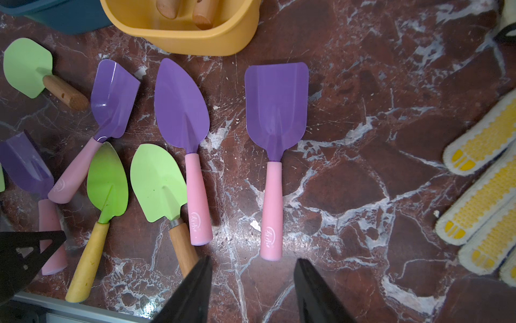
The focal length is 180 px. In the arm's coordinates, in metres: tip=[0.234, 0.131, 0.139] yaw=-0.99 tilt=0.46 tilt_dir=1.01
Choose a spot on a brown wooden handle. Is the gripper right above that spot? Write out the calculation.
Brown wooden handle: pixel (72, 98)
Where the gripper would land: (272, 205)
Offset right in the picture ≈ -0.253 m
Offset up in the picture ≈ 0.119 m
Picture right, in the arm's axes = (cos(yaw), sin(yaw)) = (cos(-0.99), sin(-0.99)) = (0.549, -0.836)
Picture up, in the arm's axes = (-sin(yaw), cos(yaw)) = (0.836, 0.549)
Move = offset right · picture right + offset up · picture up = -0.253 · (0.549, -0.836) + 0.119 · (0.836, 0.549) = (-0.039, 0.277) m
Target = tip + move = (0.234, 0.131) + (-0.039, 0.277) = (0.195, 0.408) m
Length of the move = √((-0.039)² + 0.277²) = 0.280 m
Lined up (within 0.02 m)? 0.280 ≥ 0.02, so no
